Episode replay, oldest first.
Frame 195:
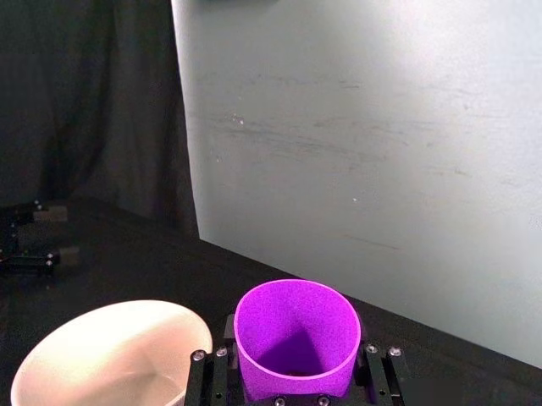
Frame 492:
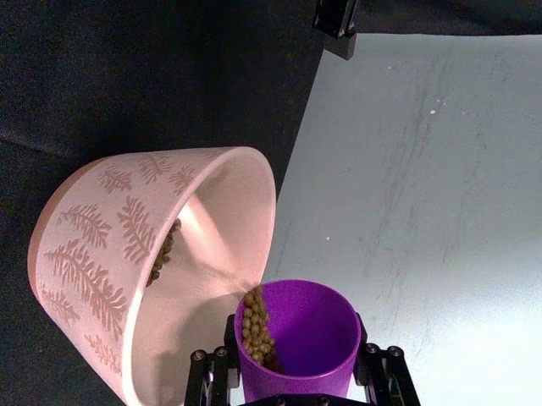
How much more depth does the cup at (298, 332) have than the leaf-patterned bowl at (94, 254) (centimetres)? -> 4.4 centimeters
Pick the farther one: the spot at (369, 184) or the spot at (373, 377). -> the spot at (369, 184)
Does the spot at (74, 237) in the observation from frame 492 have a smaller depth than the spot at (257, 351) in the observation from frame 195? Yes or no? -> yes
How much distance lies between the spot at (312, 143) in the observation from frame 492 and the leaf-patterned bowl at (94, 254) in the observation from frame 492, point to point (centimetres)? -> 68.7 centimeters
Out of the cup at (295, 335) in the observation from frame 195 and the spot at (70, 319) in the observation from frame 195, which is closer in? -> the cup at (295, 335) in the observation from frame 195
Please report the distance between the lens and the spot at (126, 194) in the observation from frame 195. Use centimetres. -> 91.4 centimeters
